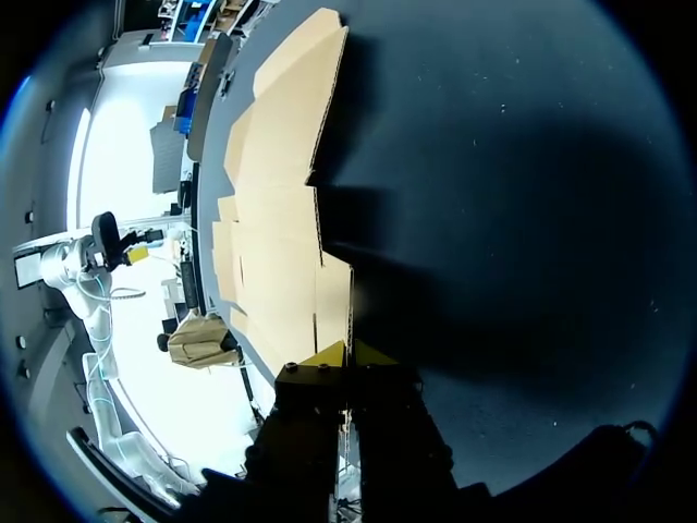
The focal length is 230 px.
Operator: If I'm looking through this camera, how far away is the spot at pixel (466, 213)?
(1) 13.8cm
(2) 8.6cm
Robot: 2
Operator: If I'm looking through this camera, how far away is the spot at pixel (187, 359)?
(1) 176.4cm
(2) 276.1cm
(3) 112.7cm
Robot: 1
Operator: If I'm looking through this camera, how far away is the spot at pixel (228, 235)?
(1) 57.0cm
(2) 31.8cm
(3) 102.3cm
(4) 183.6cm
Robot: 2
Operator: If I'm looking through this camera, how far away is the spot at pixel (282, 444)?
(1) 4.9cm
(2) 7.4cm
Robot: 1
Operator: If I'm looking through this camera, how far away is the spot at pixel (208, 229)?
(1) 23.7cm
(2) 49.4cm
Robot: 2
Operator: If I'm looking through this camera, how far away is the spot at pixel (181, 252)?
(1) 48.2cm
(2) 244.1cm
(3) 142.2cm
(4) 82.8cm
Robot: 3
